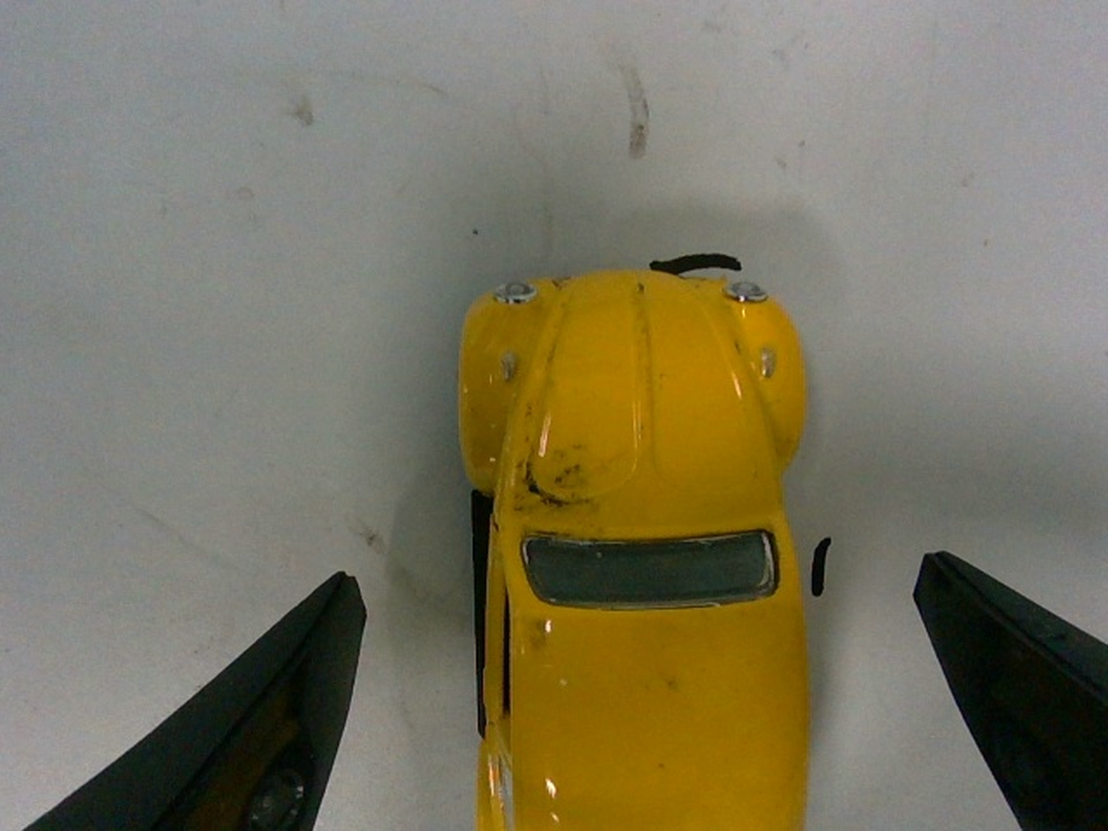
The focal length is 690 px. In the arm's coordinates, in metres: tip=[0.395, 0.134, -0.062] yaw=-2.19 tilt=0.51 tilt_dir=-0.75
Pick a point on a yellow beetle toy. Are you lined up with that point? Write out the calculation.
Yellow beetle toy: pixel (636, 521)
Spot straight below the gripper: (608, 578)
Error right in the picture ≈ 0.001 m
Error up in the picture ≈ 0.011 m
Picture right, in the arm's axes = (cos(yaw), sin(yaw)) = (cos(-2.19), sin(-2.19)) = (-0.580, -0.814)
Picture up, in the arm's axes = (-sin(yaw), cos(yaw)) = (0.814, -0.580)
Move = error right × picture right + error up × picture up = 0.001 × (-0.580, -0.814) + 0.011 × (0.814, -0.580) = (0.008, -0.007) m
New position = tip + move = (0.395, 0.134) + (0.008, -0.007) = (0.403, 0.127) m
Length of the move = √(0.008² + (-0.007)²) = 0.011 m
Lined up (within 0.02 m)? 0.011 < 0.02, so yes
